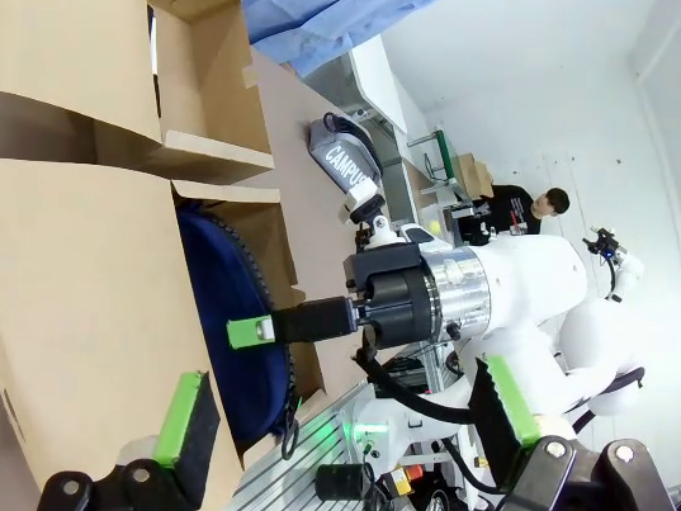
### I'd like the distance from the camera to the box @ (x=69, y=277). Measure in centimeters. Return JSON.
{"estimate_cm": 21.4}

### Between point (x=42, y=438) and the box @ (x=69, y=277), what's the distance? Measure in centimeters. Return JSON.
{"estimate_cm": 8.7}

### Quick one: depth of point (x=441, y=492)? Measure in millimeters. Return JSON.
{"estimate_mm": 1276}

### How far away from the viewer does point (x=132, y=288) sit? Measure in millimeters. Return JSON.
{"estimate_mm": 266}

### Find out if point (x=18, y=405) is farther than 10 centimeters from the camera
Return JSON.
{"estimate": true}

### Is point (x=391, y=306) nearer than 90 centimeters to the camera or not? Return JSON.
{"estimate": true}

